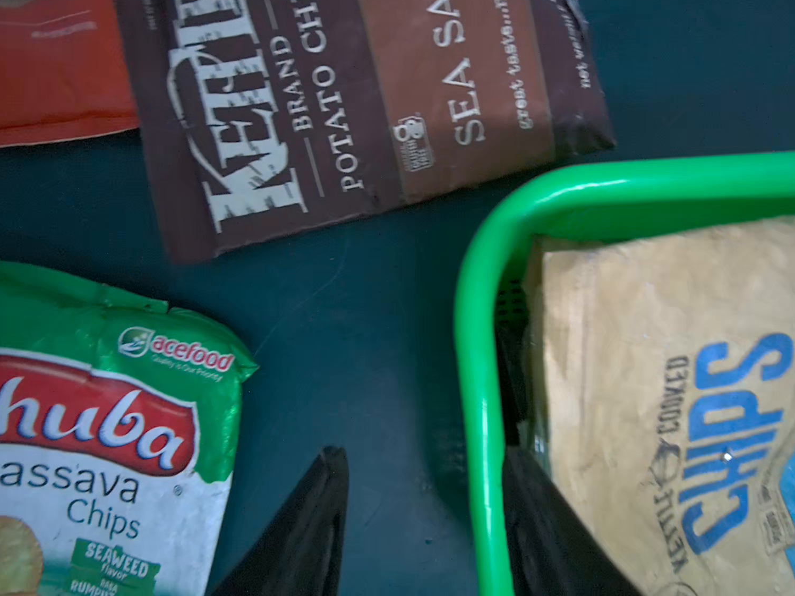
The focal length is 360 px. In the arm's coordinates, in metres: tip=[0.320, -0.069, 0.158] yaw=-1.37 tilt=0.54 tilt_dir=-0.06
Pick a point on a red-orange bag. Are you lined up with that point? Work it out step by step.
Red-orange bag: at (23, 57)
Spot straight below the gripper: (392, 360)
Error right in the picture: about -0.200 m
Error up in the picture: about 0.162 m
Picture right, in the arm's axes = (cos(yaw), sin(yaw)) = (cos(-1.37), sin(-1.37)) = (0.199, -0.980)
Picture up, in the arm's axes = (-sin(yaw), cos(yaw)) = (0.980, 0.199)
Move = error right * picture right + error up * picture up = -0.200 * (0.199, -0.980) + 0.162 * (0.980, 0.199) = (0.119, 0.228) m
Target = tip + move = (0.320, -0.069) + (0.119, 0.228) = (0.439, 0.159) m
Distance to move = sqrt(0.119^2 + 0.228^2) = 0.257 m
Lined up (within 0.02 m)? 0.257 >= 0.02, so no
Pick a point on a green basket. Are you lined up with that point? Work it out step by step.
Green basket: at (617, 201)
Spot straight below the gripper: (392, 360)
Error right in the picture: about 0.102 m
Error up in the picture: about 0.084 m
Picture right, in the arm's axes = (cos(yaw), sin(yaw)) = (cos(-1.37), sin(-1.37)) = (0.199, -0.980)
Picture up, in the arm's axes = (-sin(yaw), cos(yaw)) = (0.980, 0.199)
Move = error right * picture right + error up * picture up = 0.102 * (0.199, -0.980) + 0.084 * (0.980, 0.199) = (0.103, -0.083) m
Target = tip + move = (0.320, -0.069) + (0.103, -0.083) = (0.423, -0.152) m
Distance to move = sqrt(0.103^2 + (-0.083)^2) = 0.132 m
Lined up (within 0.02 m)? 0.132 >= 0.02, so no
